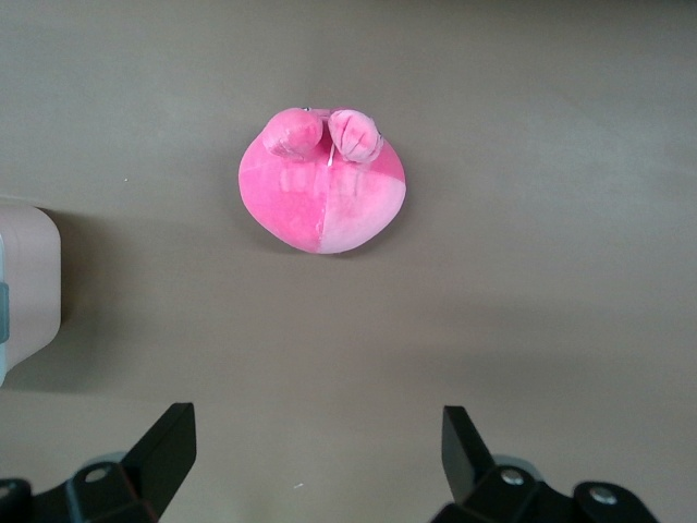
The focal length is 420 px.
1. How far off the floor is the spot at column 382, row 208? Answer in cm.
about 9.6 cm
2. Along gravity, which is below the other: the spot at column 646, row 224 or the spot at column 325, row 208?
the spot at column 646, row 224
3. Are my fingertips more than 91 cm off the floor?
no
